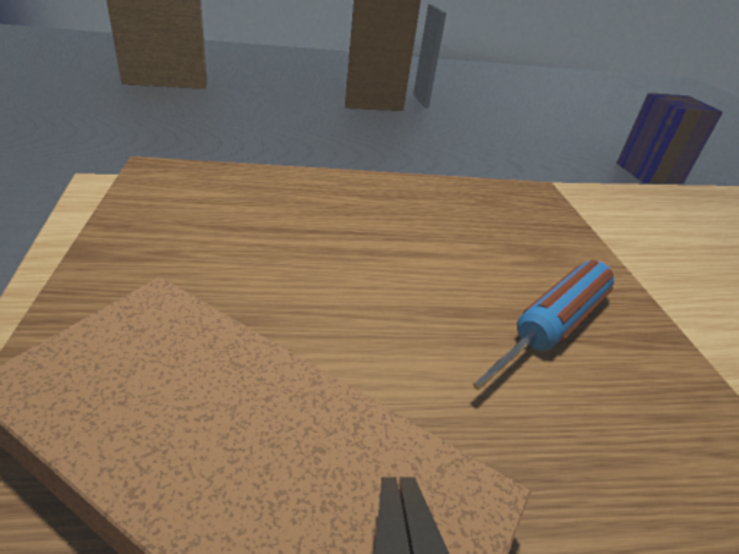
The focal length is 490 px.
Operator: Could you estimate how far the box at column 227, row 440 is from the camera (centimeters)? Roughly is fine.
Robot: 16 centimeters.
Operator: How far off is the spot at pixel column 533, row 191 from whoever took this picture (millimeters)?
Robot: 394 millimeters.
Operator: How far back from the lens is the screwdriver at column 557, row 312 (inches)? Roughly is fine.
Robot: 9 inches.
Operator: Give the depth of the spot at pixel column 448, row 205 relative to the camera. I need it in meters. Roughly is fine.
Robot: 0.36 meters.
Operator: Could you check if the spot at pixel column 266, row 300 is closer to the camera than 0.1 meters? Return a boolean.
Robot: False
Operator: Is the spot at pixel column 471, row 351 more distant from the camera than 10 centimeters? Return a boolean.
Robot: True
